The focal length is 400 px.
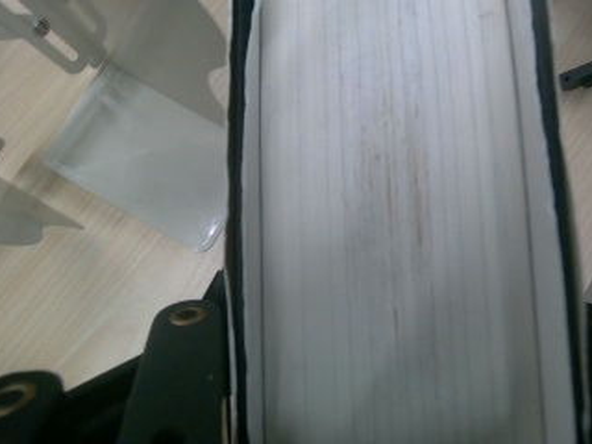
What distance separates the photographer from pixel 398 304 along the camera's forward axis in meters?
0.063

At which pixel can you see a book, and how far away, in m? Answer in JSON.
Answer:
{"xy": [394, 222], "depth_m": 0.064}

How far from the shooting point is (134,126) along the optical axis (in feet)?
0.962

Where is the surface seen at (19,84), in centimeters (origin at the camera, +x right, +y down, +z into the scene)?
(-19.9, -10.0, 30.3)

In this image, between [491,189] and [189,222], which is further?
[189,222]

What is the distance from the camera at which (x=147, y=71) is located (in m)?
0.289

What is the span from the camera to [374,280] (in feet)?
0.212

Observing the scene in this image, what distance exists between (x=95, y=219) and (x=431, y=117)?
0.900 ft

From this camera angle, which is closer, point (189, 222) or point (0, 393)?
point (0, 393)

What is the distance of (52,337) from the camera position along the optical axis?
277mm

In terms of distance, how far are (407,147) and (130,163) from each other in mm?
263

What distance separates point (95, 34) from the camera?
265 millimetres

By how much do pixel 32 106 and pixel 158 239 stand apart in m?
0.135

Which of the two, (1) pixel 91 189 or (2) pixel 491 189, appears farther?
(1) pixel 91 189

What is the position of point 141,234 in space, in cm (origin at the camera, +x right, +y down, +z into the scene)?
(-10.5, 0.8, 28.4)

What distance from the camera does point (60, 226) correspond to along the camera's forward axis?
11.28 inches

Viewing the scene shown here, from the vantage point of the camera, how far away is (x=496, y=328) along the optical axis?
5.9 cm
